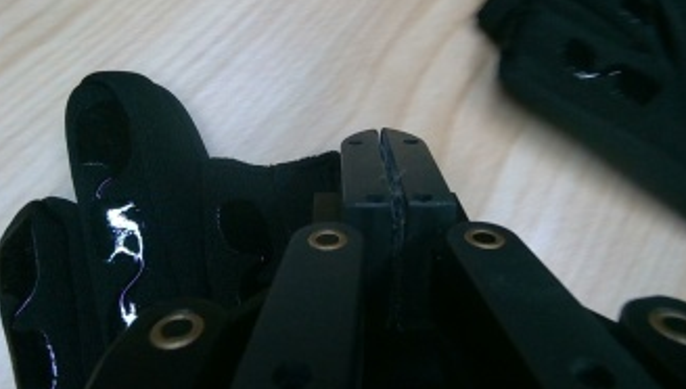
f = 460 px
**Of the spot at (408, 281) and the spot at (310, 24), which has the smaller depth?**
spot at (408, 281)

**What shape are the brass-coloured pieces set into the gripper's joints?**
They are round rings with a hole in the middle.

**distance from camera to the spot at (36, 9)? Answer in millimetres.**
124

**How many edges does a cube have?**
Twelve edges

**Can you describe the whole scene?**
A black robotic gripper with brass-coloured joints reaches in from the bottom of the view, its jaws close together. To the left lies a dark fabric item that looks like a glove with shiny marks, and another dark item is blurry in the upper right. They rest on a pale surface with a wood-grain look.

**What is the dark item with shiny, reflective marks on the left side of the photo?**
It looks like a black fabric glove, or a similar piece of dark fabric with openings in it.

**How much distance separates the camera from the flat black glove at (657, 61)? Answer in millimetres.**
129

